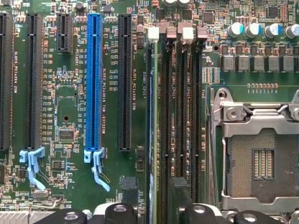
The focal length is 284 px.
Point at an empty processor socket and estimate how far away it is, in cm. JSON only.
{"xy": [267, 152], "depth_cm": 19.4}
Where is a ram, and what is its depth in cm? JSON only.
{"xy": [151, 116], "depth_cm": 18.7}
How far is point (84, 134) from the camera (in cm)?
19.3
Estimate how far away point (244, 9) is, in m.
0.199
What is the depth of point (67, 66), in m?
0.194
